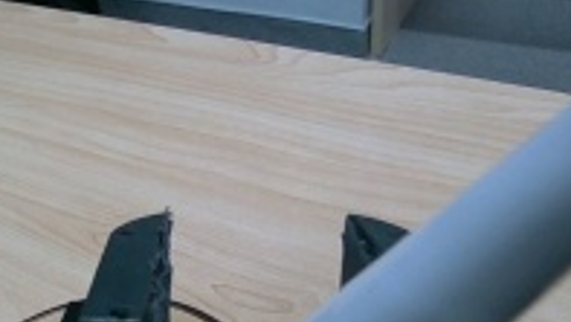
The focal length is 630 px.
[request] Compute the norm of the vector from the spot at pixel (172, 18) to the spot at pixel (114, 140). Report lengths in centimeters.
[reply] Close to 135.5 cm.
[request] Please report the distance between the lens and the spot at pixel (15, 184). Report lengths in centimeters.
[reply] Looks like 32.8 cm.
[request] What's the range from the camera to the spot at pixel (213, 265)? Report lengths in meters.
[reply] Its depth is about 0.277 m.
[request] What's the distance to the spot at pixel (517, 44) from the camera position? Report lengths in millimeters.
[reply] It's roughly 1517 mm from the lens.
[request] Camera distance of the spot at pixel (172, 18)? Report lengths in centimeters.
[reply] I'd say 164.6 cm.
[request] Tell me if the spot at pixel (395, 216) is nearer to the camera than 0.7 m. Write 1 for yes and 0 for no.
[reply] 1
